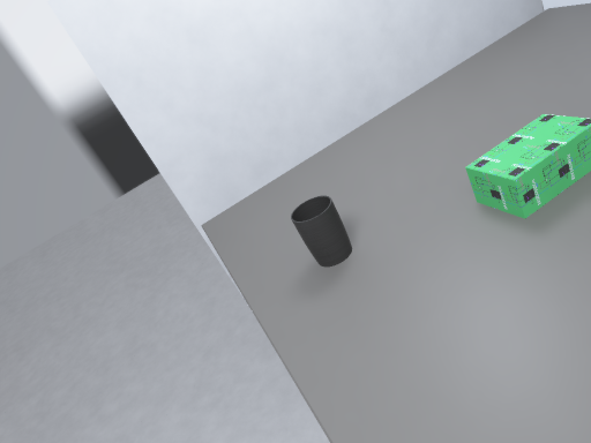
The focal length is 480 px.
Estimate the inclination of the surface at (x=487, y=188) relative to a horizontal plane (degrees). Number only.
90
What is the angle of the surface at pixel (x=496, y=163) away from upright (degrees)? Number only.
90
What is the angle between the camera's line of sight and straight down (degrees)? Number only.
64
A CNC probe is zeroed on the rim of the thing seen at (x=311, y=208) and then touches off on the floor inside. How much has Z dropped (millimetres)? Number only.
71
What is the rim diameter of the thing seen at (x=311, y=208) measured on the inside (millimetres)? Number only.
52
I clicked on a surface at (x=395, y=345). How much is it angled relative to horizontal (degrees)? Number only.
0
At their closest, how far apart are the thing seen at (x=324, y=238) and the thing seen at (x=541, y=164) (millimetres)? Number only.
158
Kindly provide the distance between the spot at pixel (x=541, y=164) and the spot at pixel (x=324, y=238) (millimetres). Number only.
248
